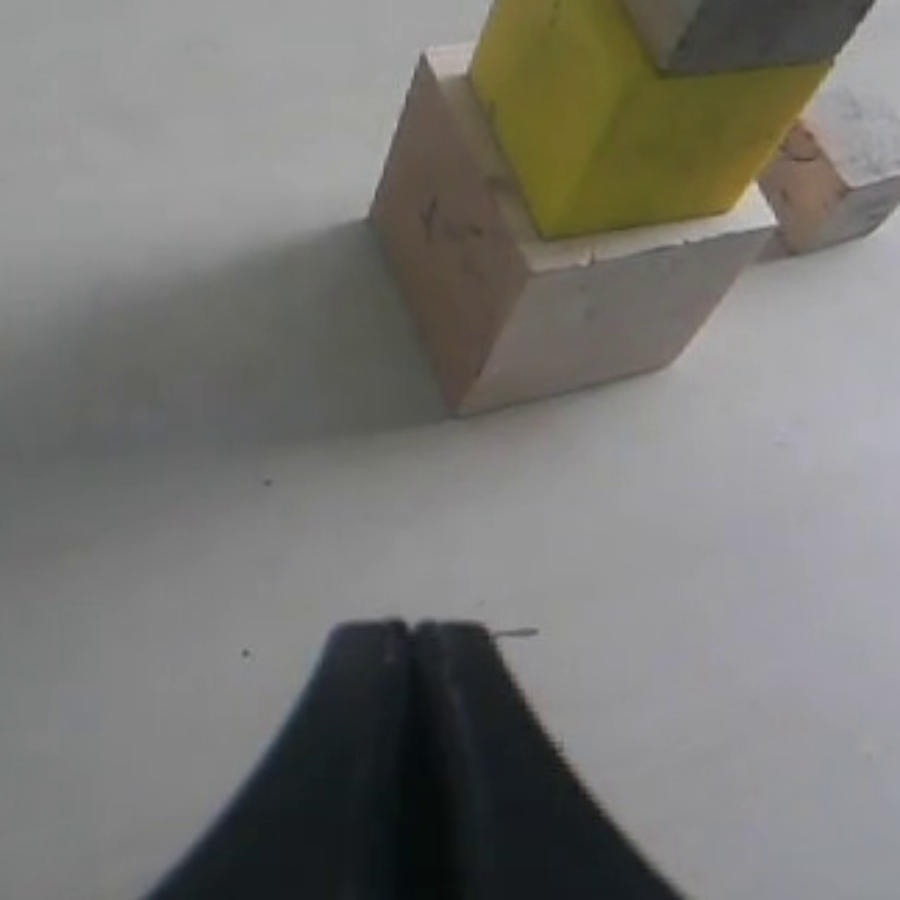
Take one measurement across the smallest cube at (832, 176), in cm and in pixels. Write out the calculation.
Actual span ≈ 5.3 cm
Opposite edges: (780, 229), (894, 115)
Span in pixels = sqrt((894 - 780)^2 + (229 - 115)^2) = 161 px
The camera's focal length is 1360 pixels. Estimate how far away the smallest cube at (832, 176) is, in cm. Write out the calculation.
Depth = focal length * actual span / span in pixels = 1360 * 5.3 / 161 = 44.8 cm
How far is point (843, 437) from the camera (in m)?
0.448
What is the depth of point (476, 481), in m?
0.409
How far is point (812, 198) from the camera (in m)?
0.468
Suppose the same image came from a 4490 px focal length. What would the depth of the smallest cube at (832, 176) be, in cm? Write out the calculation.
Depth = focal length * actual span / span in pixels = 4490 * 5.3 / 161 = 147.8 cm
